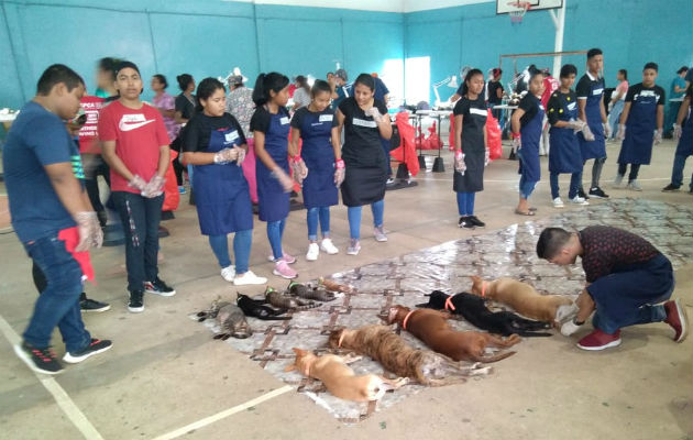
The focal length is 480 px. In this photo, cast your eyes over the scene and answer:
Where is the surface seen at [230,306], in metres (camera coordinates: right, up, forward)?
(-0.77, -0.57, 3.18)

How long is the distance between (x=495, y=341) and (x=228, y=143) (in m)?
2.24

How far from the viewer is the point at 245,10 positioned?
14.4 meters

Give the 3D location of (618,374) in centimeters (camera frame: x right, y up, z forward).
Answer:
(140, -80, 248)

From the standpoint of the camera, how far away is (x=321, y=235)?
4.89 meters

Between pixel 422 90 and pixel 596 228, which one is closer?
pixel 596 228

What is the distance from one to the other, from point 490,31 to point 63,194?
16132mm

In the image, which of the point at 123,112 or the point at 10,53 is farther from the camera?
the point at 10,53

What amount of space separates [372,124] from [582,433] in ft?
9.64

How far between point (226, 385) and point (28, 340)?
44.2 inches

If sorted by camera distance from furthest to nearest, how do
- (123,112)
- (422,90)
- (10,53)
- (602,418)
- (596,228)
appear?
(422,90) > (10,53) > (123,112) > (596,228) > (602,418)

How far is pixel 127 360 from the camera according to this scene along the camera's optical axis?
9.23 ft

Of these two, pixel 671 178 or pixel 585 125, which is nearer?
pixel 585 125

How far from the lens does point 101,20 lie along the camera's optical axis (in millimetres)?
11758

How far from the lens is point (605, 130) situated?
618 centimetres

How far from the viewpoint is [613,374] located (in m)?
2.48

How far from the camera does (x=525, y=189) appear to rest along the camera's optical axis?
18.1ft

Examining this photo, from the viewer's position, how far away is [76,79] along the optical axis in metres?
2.53

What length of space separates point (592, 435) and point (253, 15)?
14.9 m

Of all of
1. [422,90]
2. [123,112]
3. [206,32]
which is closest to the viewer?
[123,112]

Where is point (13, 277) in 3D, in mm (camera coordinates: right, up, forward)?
(-2925, -508, 4227)

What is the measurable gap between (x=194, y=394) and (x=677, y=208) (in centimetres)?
563

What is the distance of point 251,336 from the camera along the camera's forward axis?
3.04 m
